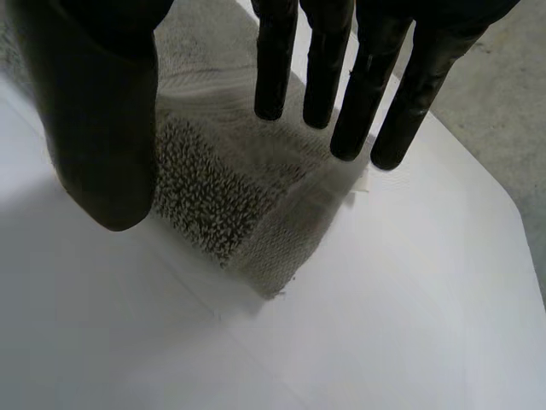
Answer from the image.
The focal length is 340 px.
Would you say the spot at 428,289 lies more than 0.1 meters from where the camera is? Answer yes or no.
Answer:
yes
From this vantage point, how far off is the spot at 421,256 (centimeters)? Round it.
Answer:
approximately 24 centimeters
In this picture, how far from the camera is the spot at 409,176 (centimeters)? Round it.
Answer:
approximately 32 centimeters
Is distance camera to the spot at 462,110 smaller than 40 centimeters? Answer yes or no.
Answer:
no
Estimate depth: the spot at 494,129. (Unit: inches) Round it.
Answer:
approximately 21 inches
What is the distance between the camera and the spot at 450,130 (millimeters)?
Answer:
approximately 555 millimeters
